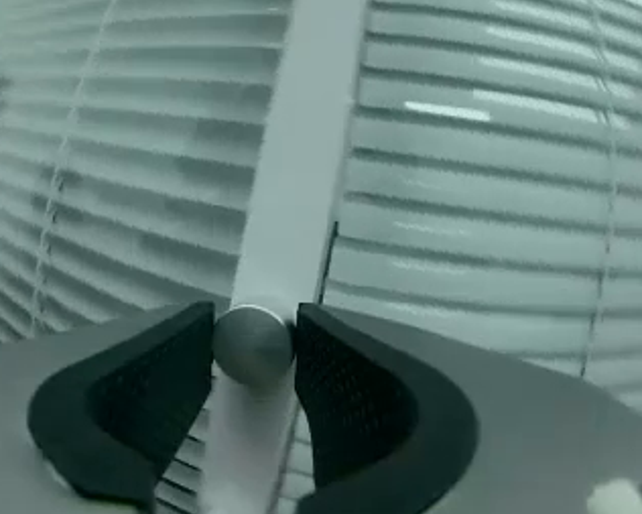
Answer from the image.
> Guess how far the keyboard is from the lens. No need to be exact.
I can't tell, because I don't see any keyboard.
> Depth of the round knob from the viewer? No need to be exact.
Around 127 mm
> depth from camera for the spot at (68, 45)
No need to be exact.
Around 154 mm
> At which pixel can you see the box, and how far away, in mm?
The camera can't see the box from here.
